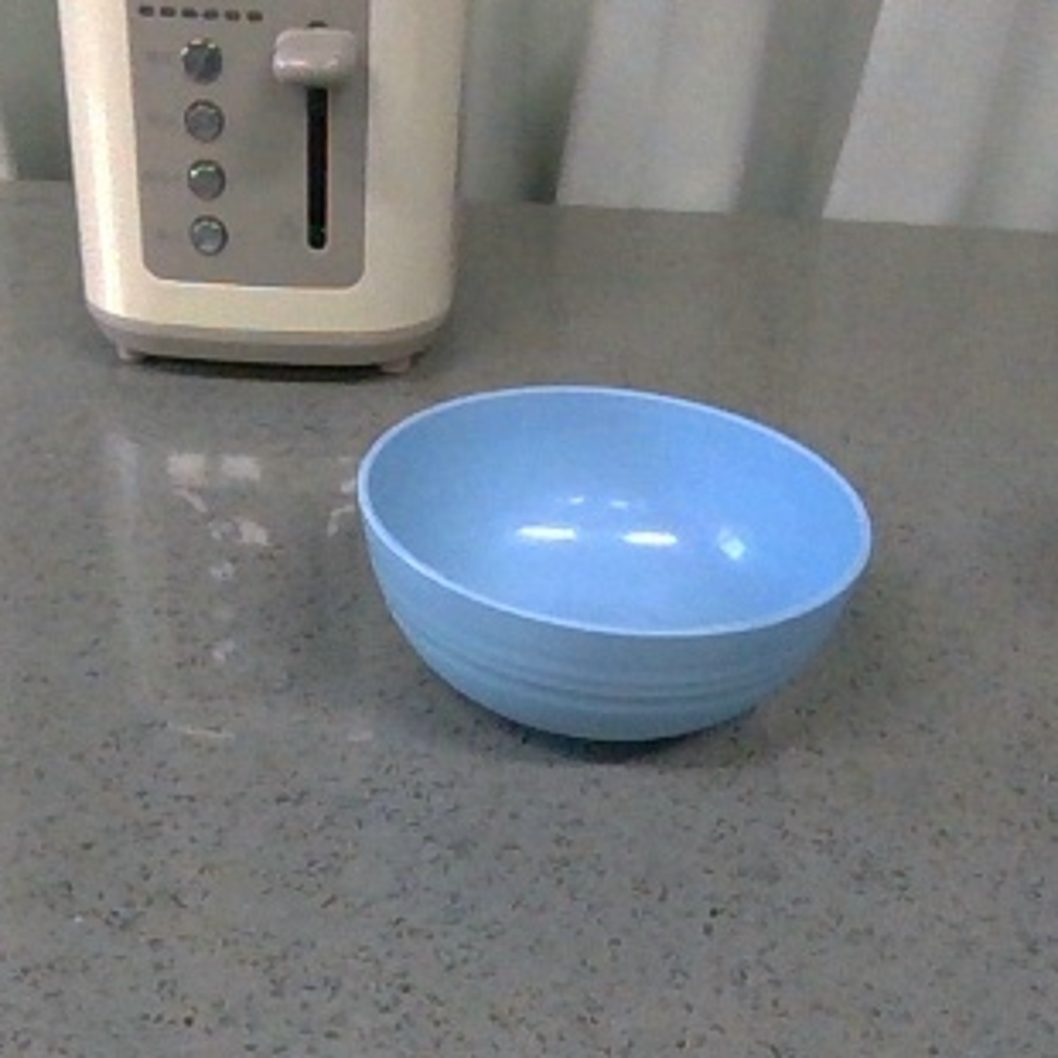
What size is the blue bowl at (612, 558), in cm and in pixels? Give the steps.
Actual size: about 13.0 cm
Opposite edges: (373, 564), (865, 564)
Size in pixels = 865 - 373 = 492 px
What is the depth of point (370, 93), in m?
0.48
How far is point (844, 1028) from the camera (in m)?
0.28
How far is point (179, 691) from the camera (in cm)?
37.6
